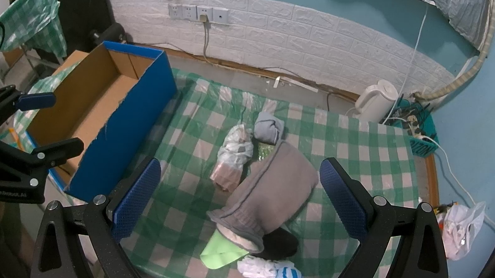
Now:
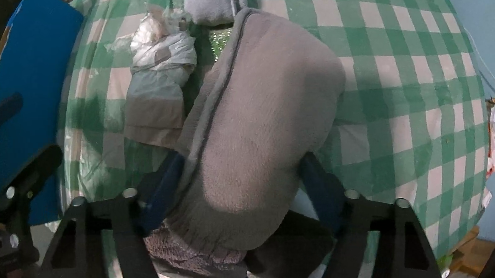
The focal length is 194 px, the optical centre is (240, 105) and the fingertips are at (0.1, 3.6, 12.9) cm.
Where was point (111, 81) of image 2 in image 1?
[197, 146]
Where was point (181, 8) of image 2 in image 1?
[251, 128]
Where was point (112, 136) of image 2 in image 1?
[191, 175]
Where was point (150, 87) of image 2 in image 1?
[232, 161]
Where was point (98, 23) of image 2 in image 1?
[193, 105]
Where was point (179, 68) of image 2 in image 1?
[245, 157]
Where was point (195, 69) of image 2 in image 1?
[250, 159]
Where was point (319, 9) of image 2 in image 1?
[314, 144]
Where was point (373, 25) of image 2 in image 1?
[341, 157]
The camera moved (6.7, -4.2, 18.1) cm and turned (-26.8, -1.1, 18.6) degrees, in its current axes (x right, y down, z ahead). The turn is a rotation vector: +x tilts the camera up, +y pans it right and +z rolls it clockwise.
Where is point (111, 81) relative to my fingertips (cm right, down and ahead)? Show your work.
In image 1: (197, 146)
Lens distortion: too large to triangulate
Depth by eye ≈ 17.2 cm
Right of the camera ≈ -13.7 cm
Down from the camera ≈ -2.6 cm
From the fingertips = (right, down, depth) - fingertips = (-13.7, -2.6, 17.2) - (0.1, 3.6, 12.9) = (-13.8, -6.2, 4.3) cm
Would the fingertips close on that exact spot? no
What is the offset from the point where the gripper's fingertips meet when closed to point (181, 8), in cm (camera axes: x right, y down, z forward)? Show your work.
In image 1: (251, 128)
Lens distortion: too large to triangulate
Depth by eye ≈ 18.4 cm
Right of the camera ≈ -6.4 cm
Down from the camera ≈ -10.4 cm
From the fingertips = (right, down, depth) - fingertips = (-6.4, -10.4, 18.4) - (0.1, 3.6, 12.9) = (-6.5, -14.0, 5.5) cm
Would the fingertips close on that exact spot? no
